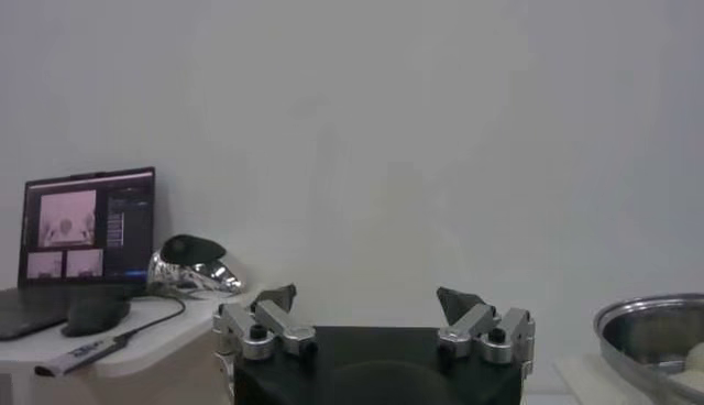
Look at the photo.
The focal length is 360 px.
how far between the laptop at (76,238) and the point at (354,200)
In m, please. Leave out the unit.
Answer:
0.629
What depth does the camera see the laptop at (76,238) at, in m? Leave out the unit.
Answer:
0.790
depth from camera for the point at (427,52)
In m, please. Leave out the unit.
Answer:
0.647
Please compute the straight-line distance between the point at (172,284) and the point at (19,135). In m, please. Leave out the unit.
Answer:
0.599
